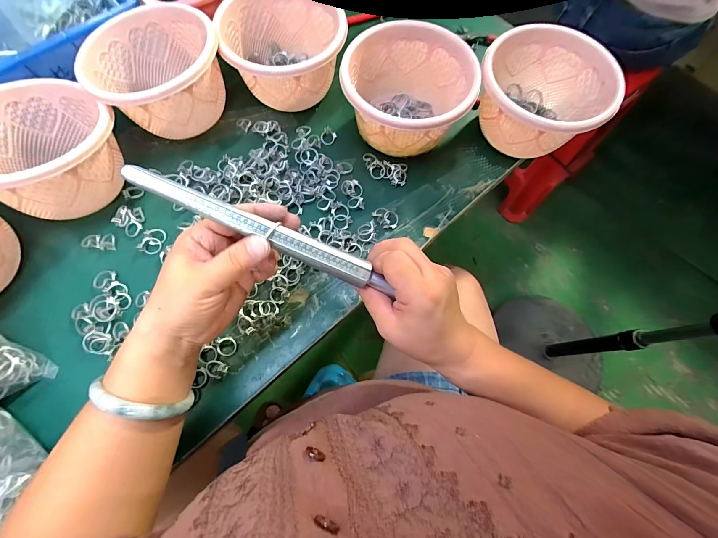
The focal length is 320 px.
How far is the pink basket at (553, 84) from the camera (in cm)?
38.0
